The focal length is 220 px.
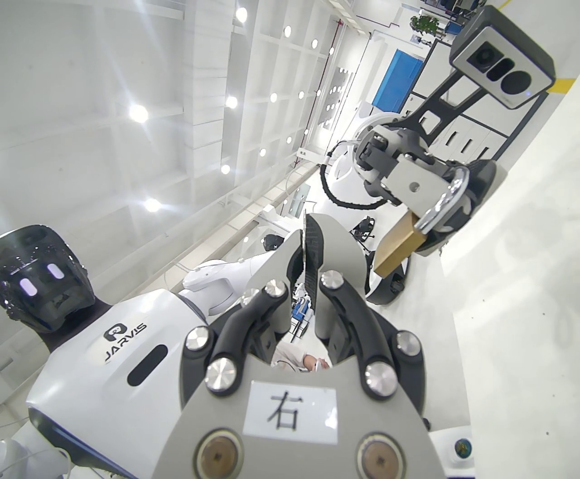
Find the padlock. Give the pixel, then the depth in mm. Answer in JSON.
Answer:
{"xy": [398, 251], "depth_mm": 118}

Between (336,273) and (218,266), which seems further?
(218,266)

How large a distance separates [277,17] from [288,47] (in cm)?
64.6

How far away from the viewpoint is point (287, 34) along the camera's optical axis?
4243 mm

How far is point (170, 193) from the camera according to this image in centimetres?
390.0

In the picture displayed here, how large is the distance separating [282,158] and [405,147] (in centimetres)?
657.0

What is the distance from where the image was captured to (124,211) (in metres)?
3.34

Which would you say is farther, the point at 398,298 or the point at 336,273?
the point at 398,298

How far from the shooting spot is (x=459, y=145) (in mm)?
1580

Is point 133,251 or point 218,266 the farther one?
point 133,251

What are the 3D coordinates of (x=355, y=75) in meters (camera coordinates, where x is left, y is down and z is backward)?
(-1.635, -4.245, -5.899)

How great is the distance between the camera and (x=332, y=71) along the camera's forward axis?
20.046 ft

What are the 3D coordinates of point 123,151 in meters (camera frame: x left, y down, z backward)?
(2.484, -1.101, -2.926)

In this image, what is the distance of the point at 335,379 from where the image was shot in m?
0.06

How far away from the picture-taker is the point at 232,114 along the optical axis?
415.0 centimetres

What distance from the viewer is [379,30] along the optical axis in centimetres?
510.3

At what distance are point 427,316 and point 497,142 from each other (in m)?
1.41

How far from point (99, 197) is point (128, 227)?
2.430 ft
